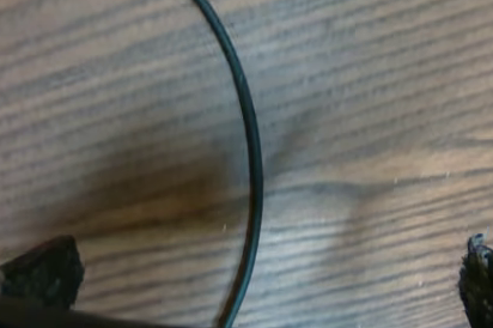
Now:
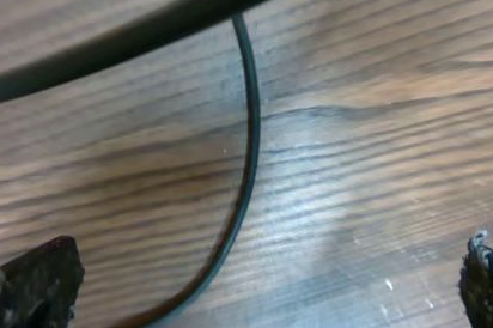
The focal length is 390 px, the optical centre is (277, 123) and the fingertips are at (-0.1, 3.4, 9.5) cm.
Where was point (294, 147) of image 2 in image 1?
[298, 226]
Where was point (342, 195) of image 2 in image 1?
[347, 278]
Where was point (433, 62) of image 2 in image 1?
[441, 139]
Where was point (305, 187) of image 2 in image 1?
[308, 269]
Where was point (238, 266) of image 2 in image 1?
out of view
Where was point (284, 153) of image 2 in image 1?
[287, 232]
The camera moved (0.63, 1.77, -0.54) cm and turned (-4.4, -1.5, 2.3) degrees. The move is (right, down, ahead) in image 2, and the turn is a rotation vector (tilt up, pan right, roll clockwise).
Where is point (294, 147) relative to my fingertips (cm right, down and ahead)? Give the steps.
Same point in image 1: (298, 226)
Lens distortion: small
Without the rotation = (298, 226) rotated by (4.4, 1.5, -2.3) degrees = (311, 194)
Disparity in y = 194 - 147 = 47 px
Pixels from centre = 194 - 123 = 71 px
Depth = (focal length * move down - pixels from centre * move ahead) / disparity = (390 * 1.77 - 71 * (-0.54)) / 47 = (690.3 - (-38.34)) / 47 = 728.64 / 47 = 15.5 cm
Right of the camera = (x - centre x) * depth / focal length = (294 - 277) * 15.5 / 390 = 0.7 cm
Down from the camera = (y - centre y) * depth / focal length = (147 - 123) * 15.5 / 390 = 1.0 cm
From the fingertips = (right, down, depth) - fingertips = (0.7, 1.0, 15.5) - (-0.1, 3.4, 9.5) = (0.8, -2.4, 6.0) cm
Between the fingers? no
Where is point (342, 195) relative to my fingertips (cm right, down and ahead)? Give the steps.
Same point in image 1: (347, 278)
Lens distortion: small
Without the rotation = (347, 278) rotated by (4.4, 1.5, -2.3) degrees = (361, 242)
Disparity in y = 242 - 195 = 47 px
Pixels from centre = 242 - 123 = 119 px
Depth = (focal length * move down - pixels from centre * move ahead) / disparity = (390 * 1.77 - 119 * (-0.54)) / 47 = (690.3 - (-64.26)) / 47 = 754.56 / 47 = 16.1 cm
Right of the camera = (x - centre x) * depth / focal length = (342 - 277) * 16.1 / 390 = 2.7 cm
Down from the camera = (y - centre y) * depth / focal length = (195 - 123) * 16.1 / 390 = 3.0 cm
From the fingertips = (right, down, depth) - fingertips = (2.7, 3.0, 16.1) - (-0.1, 3.4, 9.5) = (2.8, -0.4, 6.6) cm
Between the fingers? no
